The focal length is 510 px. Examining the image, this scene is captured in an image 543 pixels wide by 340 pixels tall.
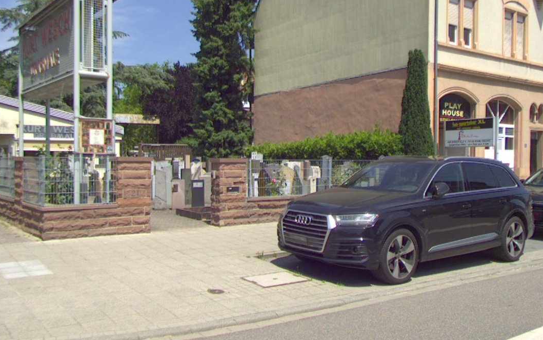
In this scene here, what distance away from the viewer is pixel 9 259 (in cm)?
716

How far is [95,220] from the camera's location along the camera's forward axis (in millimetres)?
9076

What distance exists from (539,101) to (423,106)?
8914 millimetres

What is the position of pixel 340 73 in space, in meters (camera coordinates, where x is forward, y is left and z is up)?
(24.16, -3.21, 4.36)

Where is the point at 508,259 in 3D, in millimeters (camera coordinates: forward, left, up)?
(8699, -3944, -1435)

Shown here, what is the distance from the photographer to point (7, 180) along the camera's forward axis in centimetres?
1070

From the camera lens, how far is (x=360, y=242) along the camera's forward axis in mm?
6562

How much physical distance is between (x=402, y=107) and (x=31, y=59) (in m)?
14.5

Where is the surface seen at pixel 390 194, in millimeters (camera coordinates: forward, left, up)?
(7116, -1633, -331)

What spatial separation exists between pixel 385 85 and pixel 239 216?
42.3ft

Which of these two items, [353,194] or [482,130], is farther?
[482,130]

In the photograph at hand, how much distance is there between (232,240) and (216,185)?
1.91 meters

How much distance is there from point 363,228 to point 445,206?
5.61ft

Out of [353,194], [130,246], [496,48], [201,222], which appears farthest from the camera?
[496,48]

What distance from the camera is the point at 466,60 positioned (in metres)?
21.4

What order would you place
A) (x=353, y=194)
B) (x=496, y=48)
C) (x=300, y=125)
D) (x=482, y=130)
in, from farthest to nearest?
(x=300, y=125)
(x=496, y=48)
(x=482, y=130)
(x=353, y=194)

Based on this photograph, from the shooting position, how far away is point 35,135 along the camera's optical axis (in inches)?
914

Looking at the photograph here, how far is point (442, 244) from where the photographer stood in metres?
7.42

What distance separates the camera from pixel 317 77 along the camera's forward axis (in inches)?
1003

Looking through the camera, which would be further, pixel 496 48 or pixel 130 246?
pixel 496 48

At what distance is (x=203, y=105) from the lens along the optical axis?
3021 cm

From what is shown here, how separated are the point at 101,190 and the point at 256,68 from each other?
21.7 meters

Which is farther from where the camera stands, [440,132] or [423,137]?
[440,132]
